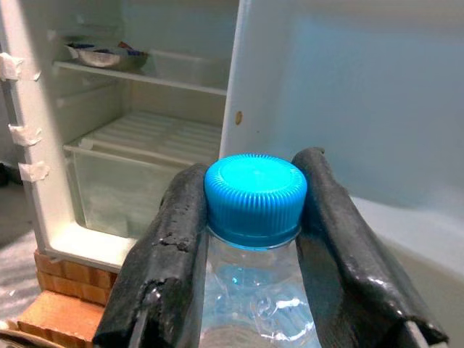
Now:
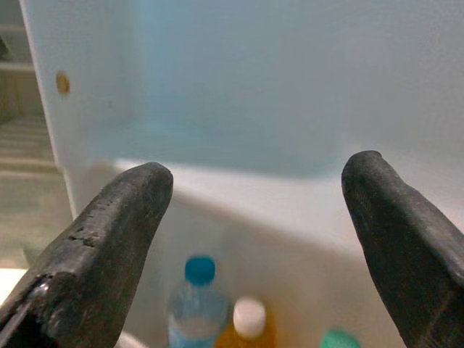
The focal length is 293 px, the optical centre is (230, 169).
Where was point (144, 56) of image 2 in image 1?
[287, 102]
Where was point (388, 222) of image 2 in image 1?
on the gripper
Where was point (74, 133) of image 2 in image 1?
[235, 150]
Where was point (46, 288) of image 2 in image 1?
on the gripper
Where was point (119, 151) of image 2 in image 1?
hidden
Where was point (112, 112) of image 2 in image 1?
[258, 138]
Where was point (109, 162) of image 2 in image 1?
hidden
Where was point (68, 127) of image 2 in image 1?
[232, 147]
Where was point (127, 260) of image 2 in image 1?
on the gripper
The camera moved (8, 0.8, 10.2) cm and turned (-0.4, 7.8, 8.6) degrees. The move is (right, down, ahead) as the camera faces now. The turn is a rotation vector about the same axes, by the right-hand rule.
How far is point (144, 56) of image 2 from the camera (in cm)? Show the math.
Match in image 1: (287, 102)
Lens distortion: small
Corrected for the turn = (287, 102) rotated by (0.4, -7.8, -8.6) degrees = (236, 96)
Disparity in x = 236 - 144 = 92 px
Pixels from centre = 236 - 230 = 6 px
Depth = (focal length * move right - pixels from centre * move ahead) / disparity = (293 * 8 - 6 * 10.2) / 92 = (2344 - 61.2) / 92 = 2282.8 / 92 = 24.8 cm
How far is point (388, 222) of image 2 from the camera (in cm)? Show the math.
Match in image 1: it moves with the camera, so can't triangulate
Depth ~ 7.3 cm
